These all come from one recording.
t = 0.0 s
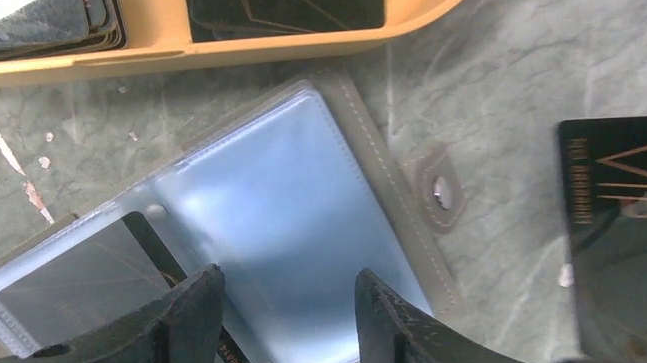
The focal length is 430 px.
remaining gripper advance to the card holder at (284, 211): 0.6 in
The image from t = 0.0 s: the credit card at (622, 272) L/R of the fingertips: Right
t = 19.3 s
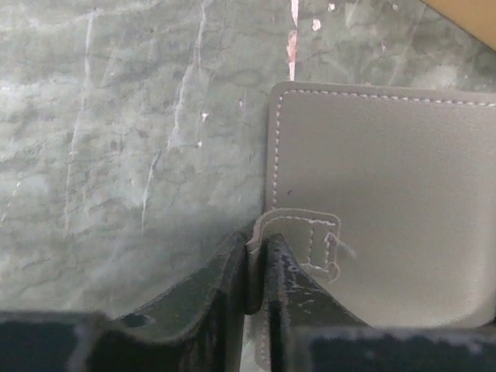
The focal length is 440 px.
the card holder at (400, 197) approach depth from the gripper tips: 0.2 in
